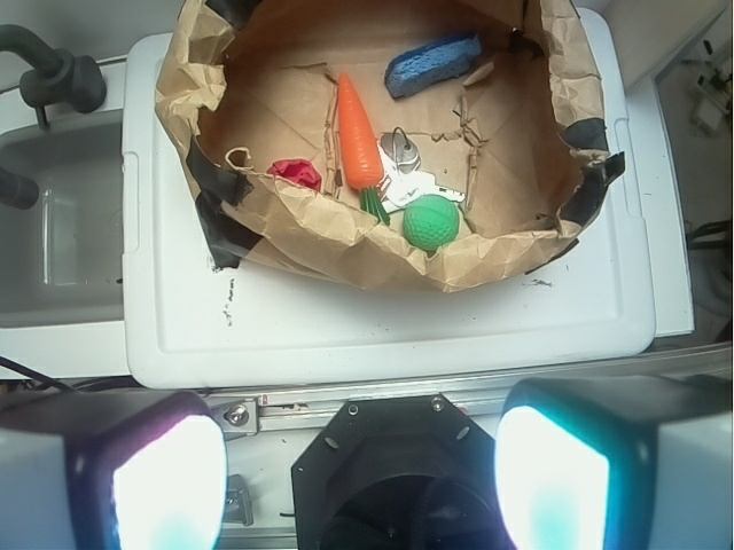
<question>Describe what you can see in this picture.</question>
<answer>A crumpled brown paper bag with black tape on it sits on a white plastic surface, holding a few small items such as a toy carrot, a blue sponge-like block and a green textured ball. A grey sink with a dark tap is on the left. Parts of the gripper, with two brightly glowing pads, show along the bottom.</answer>
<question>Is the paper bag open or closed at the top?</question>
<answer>Wide open</answer>
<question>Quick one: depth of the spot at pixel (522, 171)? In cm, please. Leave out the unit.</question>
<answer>28.7</answer>
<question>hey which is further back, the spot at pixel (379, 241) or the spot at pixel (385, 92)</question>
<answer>spot at pixel (385, 92)</answer>
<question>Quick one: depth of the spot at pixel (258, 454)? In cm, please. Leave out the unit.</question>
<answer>27.5</answer>
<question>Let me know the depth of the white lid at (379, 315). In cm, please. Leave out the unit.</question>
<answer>28.0</answer>
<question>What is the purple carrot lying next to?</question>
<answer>The carrot is orange rather than purple, and it lies next to a small silvery-grey round object and some white scraps.</answer>
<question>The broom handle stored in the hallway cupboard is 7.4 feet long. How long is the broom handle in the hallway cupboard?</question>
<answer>The broom handle is 7.4 feet long.</answer>
